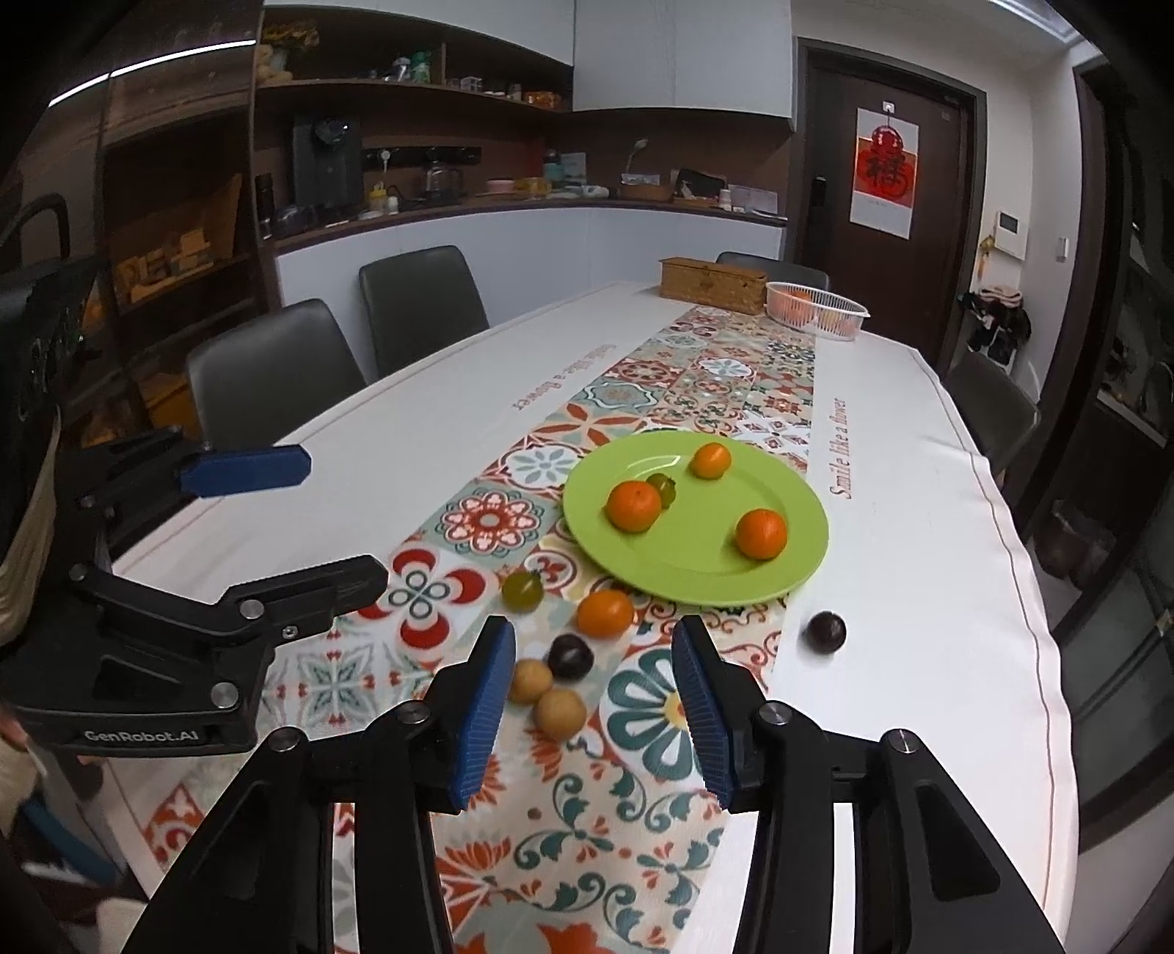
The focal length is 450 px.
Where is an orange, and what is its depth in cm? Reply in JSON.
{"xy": [760, 534], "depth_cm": 31.1}
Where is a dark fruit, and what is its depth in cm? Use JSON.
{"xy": [569, 657], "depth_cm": 24.4}
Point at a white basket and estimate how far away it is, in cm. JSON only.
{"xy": [797, 306], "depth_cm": 85.5}
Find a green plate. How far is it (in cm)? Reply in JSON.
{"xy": [687, 561], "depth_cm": 32.9}
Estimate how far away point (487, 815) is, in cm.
18.6
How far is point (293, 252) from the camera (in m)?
0.76
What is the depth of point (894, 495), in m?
0.41
